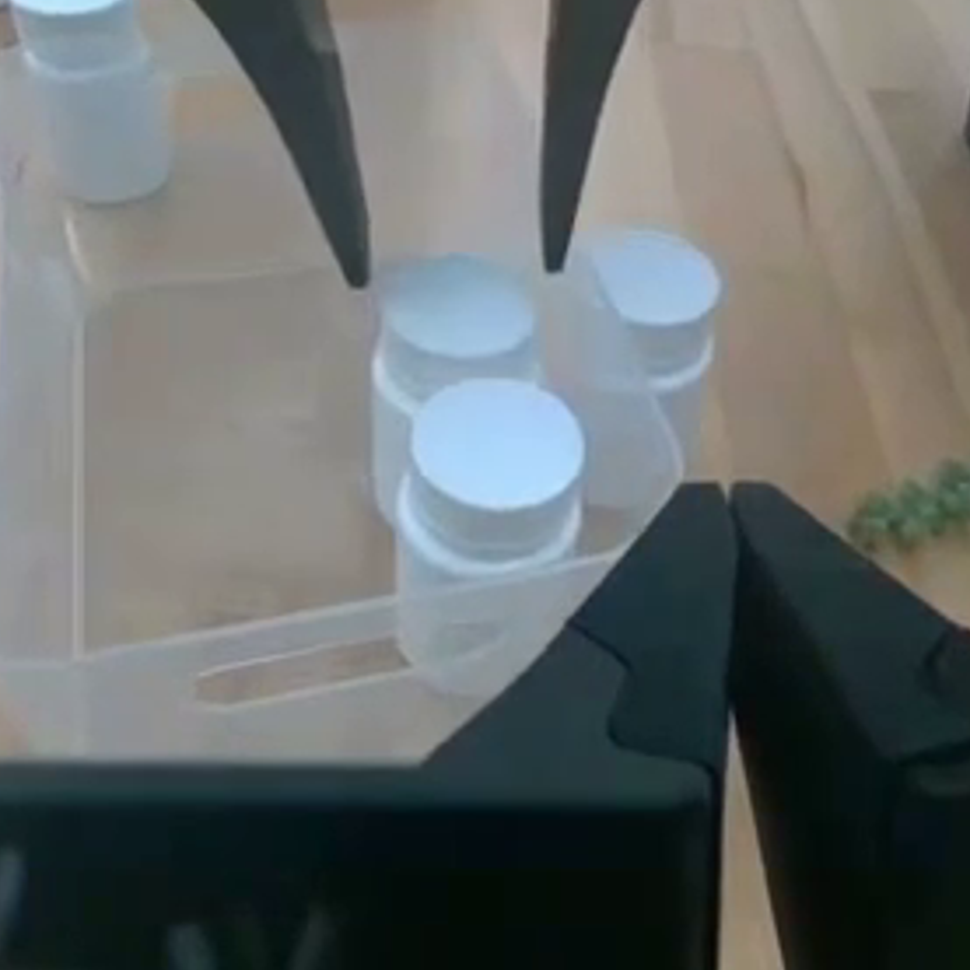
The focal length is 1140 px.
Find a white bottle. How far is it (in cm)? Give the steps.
Pixel: (99, 85)
Opposite edges: (31, 96), (152, 61)
Apparent size = √((152 − 31)² + (96 − 61)²) = 126 px
Real size ≈ 3.8 cm
Distance = focal length × real size ÷ apparent size = 1140 × 3.8 ÷ 126 = 34.4 cm
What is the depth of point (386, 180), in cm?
36.6
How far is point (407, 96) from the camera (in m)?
0.347
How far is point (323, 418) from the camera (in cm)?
32.9
